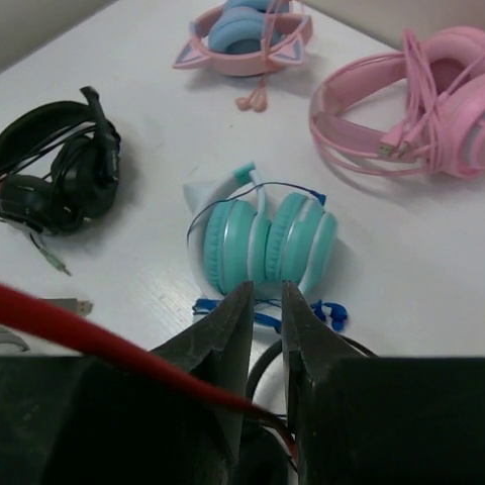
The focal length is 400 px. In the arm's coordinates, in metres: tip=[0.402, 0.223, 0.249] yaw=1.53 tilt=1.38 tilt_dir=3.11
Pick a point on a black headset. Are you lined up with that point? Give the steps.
Black headset: pixel (54, 207)
Spot straight below the gripper: (299, 389)
Offset right in the picture ≈ -0.238 m
Offset up in the picture ≈ 0.162 m
Picture right, in the arm's axes = (cos(yaw), sin(yaw)) = (cos(1.53), sin(1.53)) = (0.041, 0.999)
Picture up, in the arm's axes = (-sin(yaw), cos(yaw)) = (-0.999, 0.041)
Move = offset right · picture right + offset up · picture up = -0.238 · (0.041, 0.999) + 0.162 · (-0.999, 0.041) = (-0.172, -0.231) m
Goal = tip + move = (0.402, 0.223) + (-0.172, -0.231) = (0.230, -0.008) m
Length of the move = √((-0.172)² + (-0.231)²) = 0.288 m
Lined up (within 0.02 m)? 0.288 ≥ 0.02, so no
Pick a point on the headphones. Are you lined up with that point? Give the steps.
Headphones: pixel (467, 110)
Spot straight below the gripper: (299, 389)
Offset right in the picture ≈ 0.164 m
Offset up in the picture ≈ 0.224 m
Picture right, in the arm's axes = (cos(yaw), sin(yaw)) = (cos(1.53), sin(1.53)) = (0.041, 0.999)
Picture up, in the arm's axes = (-sin(yaw), cos(yaw)) = (-0.999, 0.041)
Move = offset right · picture right + offset up · picture up = 0.164 · (0.041, 0.999) + 0.224 · (-0.999, 0.041) = (-0.217, 0.173) m
Goal = tip + move = (0.402, 0.223) + (-0.217, 0.173) = (0.185, 0.396) m
Length of the move = √((-0.217)² + 0.173²) = 0.278 m
Lined up (within 0.02 m)? 0.278 ≥ 0.02, so no
